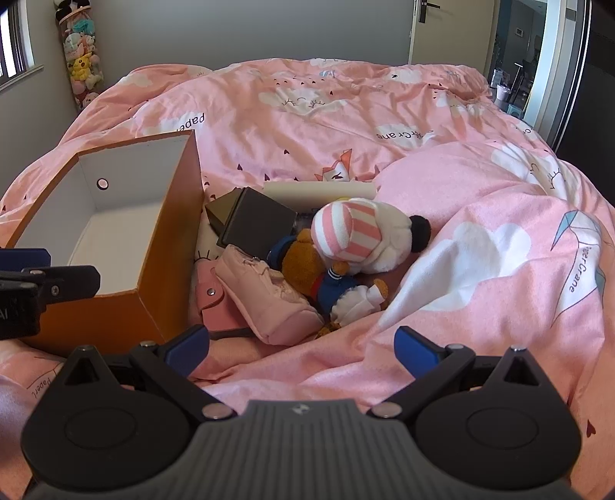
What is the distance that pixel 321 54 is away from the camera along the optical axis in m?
1.702

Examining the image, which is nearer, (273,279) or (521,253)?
(521,253)

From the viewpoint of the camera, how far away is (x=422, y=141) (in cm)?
58.5

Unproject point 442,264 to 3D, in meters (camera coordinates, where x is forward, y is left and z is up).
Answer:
(0.228, -0.120, -0.004)

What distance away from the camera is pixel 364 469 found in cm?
3.9

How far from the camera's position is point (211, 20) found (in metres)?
1.389

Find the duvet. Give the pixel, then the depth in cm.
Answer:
(481, 269), 21.8 cm

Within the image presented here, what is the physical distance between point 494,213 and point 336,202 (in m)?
0.150

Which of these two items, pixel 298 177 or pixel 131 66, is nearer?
pixel 298 177

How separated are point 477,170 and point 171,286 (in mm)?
366

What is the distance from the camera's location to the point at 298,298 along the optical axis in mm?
287

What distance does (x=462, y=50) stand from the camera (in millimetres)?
1619

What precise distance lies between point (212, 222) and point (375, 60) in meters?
2.123

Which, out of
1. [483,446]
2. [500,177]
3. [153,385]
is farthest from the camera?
[500,177]

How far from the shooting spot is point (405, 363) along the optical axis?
118mm

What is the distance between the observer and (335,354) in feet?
0.731

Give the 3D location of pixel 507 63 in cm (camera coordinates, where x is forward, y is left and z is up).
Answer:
(273.1, -307.8, 295.5)

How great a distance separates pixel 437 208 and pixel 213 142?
437 mm
